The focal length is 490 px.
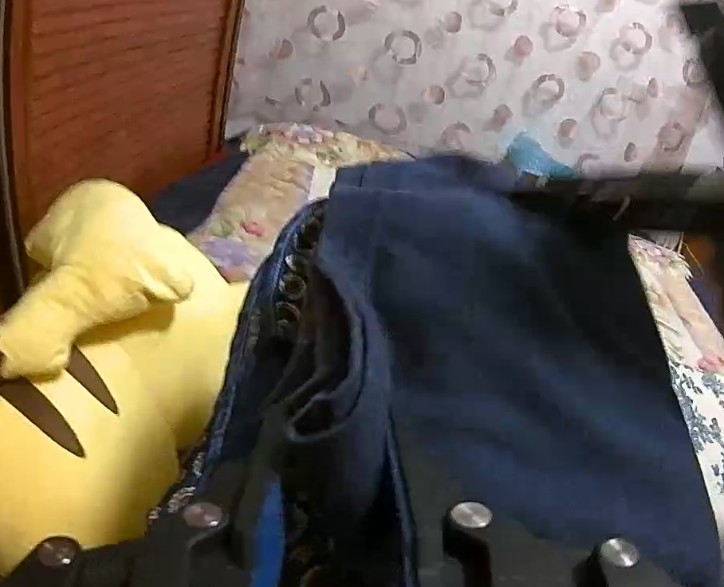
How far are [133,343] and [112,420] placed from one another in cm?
7.3

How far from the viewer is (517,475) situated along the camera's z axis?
129 mm

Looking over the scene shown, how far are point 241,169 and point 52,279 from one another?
74.1 centimetres

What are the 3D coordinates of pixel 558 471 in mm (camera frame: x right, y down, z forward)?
(59, 53, 132)

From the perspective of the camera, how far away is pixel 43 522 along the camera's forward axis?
0.724 ft

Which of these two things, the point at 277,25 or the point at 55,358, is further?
the point at 277,25

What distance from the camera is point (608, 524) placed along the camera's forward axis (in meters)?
0.12

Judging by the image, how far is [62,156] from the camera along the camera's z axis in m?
0.52

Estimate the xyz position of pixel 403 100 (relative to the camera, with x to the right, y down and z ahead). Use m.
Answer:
(0.171, -0.778, 1.873)

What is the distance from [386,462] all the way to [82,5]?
2.005ft

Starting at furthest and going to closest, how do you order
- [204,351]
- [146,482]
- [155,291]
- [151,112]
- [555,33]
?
[555,33]
[151,112]
[204,351]
[155,291]
[146,482]

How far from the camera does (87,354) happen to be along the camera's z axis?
12.82 inches

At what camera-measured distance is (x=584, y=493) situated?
0.13 m

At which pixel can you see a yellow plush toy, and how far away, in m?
[44,405], 0.269 m

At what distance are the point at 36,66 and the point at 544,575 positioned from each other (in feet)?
1.92

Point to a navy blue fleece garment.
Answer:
[506, 356]

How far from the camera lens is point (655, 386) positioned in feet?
0.56

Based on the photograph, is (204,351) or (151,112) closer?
(204,351)

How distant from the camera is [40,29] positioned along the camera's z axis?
15.12 inches
